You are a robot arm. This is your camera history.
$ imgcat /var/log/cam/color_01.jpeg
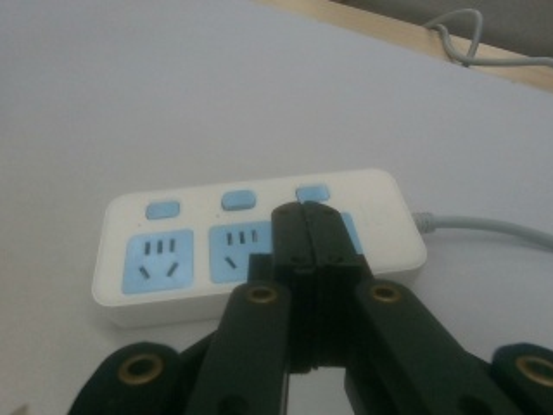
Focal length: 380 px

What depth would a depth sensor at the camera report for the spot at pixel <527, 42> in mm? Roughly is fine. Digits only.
1796
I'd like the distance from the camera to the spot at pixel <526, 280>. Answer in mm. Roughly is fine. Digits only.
214
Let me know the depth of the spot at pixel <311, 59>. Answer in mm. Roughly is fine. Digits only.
362
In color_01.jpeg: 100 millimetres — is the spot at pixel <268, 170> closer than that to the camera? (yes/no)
No.
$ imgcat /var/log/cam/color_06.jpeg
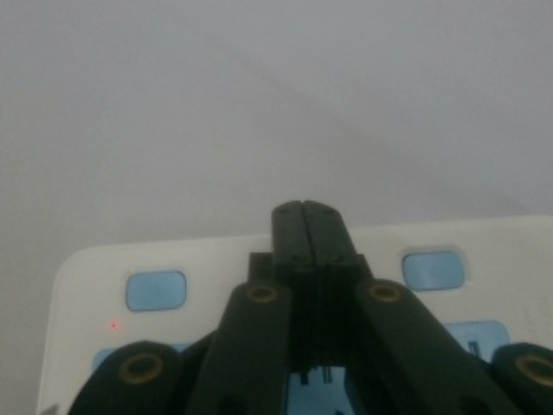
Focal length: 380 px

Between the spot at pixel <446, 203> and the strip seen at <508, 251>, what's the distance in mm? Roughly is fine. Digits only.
41
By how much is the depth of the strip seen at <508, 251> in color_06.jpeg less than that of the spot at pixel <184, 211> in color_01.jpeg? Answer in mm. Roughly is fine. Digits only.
89
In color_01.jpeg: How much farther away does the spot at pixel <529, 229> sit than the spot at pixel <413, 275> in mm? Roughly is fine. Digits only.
32
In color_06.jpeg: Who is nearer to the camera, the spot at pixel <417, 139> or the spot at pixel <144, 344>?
spot at pixel <144, 344>
